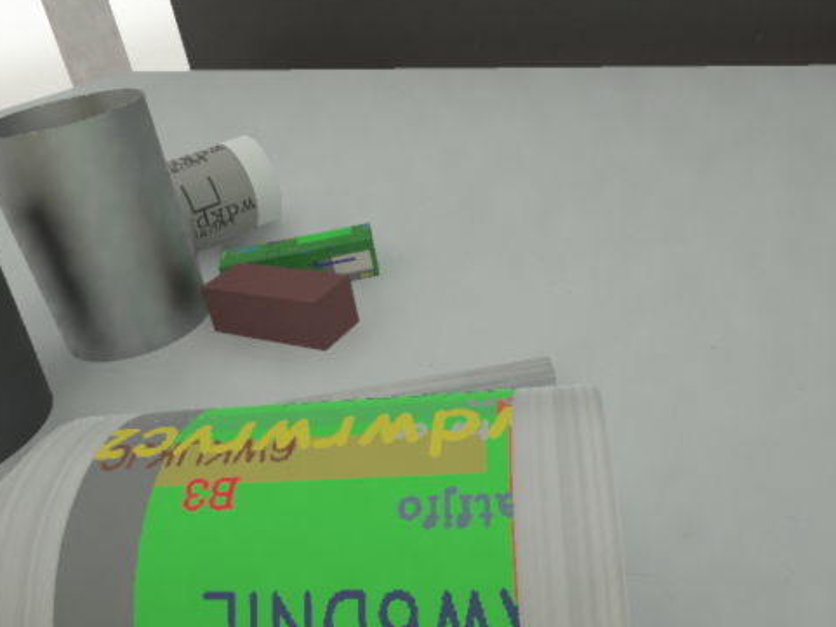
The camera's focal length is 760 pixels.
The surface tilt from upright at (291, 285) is 90°.
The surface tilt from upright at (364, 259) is 0°.
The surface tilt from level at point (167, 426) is 13°.
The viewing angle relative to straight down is 62°.
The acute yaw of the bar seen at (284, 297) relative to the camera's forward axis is 55°.
